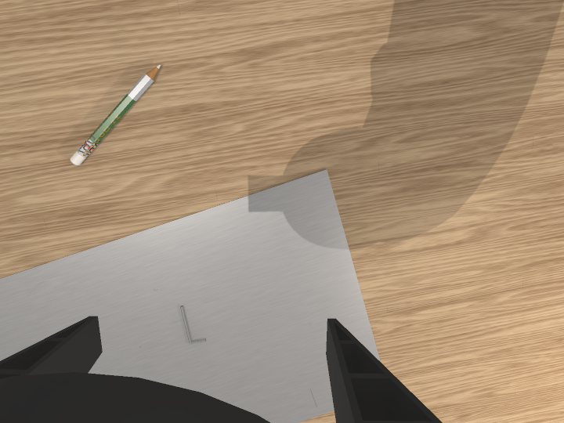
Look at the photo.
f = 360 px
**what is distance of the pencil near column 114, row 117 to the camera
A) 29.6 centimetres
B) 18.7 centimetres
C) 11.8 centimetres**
A

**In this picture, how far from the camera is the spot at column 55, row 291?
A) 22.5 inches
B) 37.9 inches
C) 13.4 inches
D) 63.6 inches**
C

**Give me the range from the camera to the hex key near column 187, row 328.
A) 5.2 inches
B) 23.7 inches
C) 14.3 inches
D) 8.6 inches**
C

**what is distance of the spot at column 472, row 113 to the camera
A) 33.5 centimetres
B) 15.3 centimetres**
A

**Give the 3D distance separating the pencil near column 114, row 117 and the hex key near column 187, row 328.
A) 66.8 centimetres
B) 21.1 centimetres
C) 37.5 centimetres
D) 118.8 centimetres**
B

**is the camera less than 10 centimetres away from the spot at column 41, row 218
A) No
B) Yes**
A

